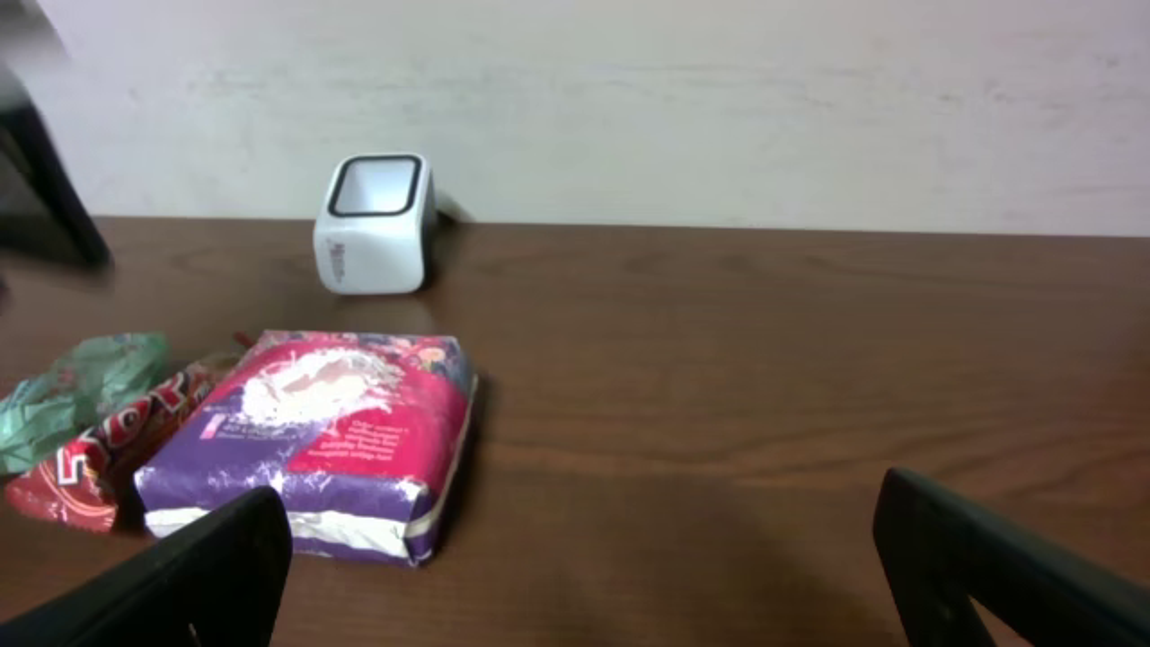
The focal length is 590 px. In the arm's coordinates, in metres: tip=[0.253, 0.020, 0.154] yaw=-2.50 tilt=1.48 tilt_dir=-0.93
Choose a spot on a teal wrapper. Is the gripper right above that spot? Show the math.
Teal wrapper: at (110, 369)
Going straight down, the gripper lands: below the image
Gap right in the image ≈ -0.285 m
Gap up in the image ≈ 0.224 m
Image right, in the arm's axes = (cos(yaw), sin(yaw)) = (cos(-2.50), sin(-2.50)) = (-0.801, -0.598)
Image up, in the arm's axes = (-sin(yaw), cos(yaw)) = (0.598, -0.801)
Move = gap right × image right + gap up × image up = -0.285 × (-0.801, -0.598) + 0.224 × (0.598, -0.801) = (0.362, -0.009) m
New position = tip + move = (0.253, 0.020) + (0.362, -0.009) = (0.615, 0.011) m
Length of the move = √(0.362² + (-0.009)²) = 0.362 m
Lined up (within 0.02 m)? 0.362 ≥ 0.02, so no
